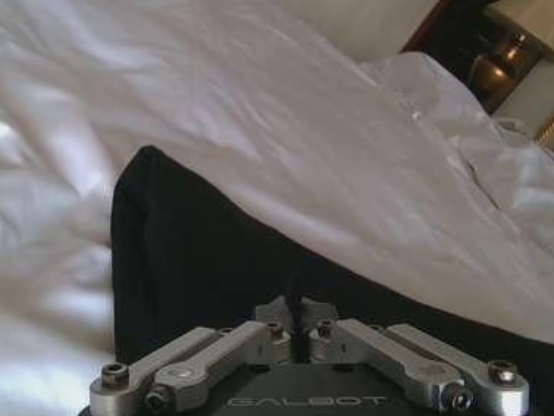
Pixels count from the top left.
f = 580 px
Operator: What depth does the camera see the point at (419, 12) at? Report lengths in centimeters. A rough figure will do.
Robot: Somewhere near 379 centimeters.
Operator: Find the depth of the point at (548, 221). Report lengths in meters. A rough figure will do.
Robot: 1.11 meters.
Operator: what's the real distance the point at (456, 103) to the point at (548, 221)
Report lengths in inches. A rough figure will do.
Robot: roughly 20 inches
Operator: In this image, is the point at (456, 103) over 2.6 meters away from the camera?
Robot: no
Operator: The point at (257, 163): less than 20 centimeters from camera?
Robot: no
